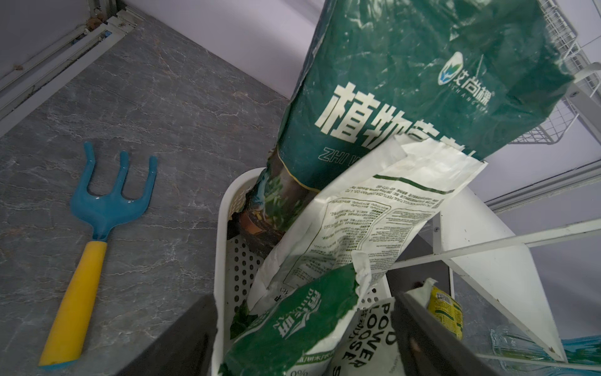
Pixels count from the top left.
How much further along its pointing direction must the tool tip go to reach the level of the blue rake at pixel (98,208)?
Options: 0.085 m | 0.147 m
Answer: 0.147 m
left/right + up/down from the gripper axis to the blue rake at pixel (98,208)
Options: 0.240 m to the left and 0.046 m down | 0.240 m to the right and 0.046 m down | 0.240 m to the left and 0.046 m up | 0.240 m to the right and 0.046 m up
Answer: 0.240 m to the left and 0.046 m down
